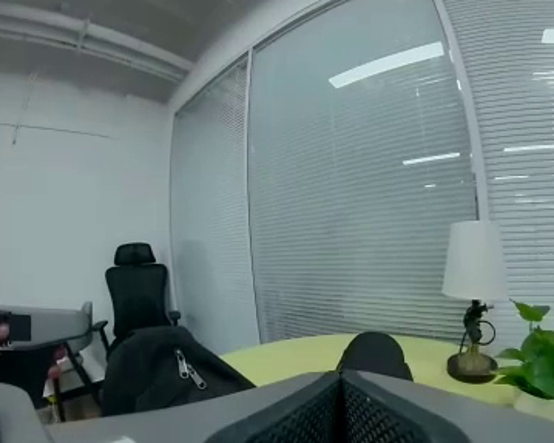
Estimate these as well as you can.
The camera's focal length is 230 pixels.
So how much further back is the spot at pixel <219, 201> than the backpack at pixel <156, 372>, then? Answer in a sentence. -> Compared with the backpack at pixel <156, 372>, the spot at pixel <219, 201> is farther from the lens by 129.4 cm.
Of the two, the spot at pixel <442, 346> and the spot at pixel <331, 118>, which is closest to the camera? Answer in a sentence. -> Looking at the spot at pixel <442, 346> and the spot at pixel <331, 118>, what sits nearer the lens is the spot at pixel <442, 346>.
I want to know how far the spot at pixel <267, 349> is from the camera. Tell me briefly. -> The depth of the spot at pixel <267, 349> is 75.7 cm.
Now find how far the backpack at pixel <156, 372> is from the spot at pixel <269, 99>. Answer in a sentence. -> The distance separating the spot at pixel <269, 99> and the backpack at pixel <156, 372> is roughly 134.1 cm.
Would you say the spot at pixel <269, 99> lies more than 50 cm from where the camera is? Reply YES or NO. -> YES.
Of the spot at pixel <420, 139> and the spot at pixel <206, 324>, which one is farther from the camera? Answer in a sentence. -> Comparing the spot at pixel <420, 139> and the spot at pixel <206, 324>, the more distant object is the spot at pixel <206, 324>.
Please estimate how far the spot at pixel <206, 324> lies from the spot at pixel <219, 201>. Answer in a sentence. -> Measured in 3D, the distance from the spot at pixel <206, 324> to the spot at pixel <219, 201> is 89.7 cm.
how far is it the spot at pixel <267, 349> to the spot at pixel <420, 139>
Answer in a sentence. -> The Euclidean distance from the spot at pixel <267, 349> to the spot at pixel <420, 139> measures 92.4 cm.
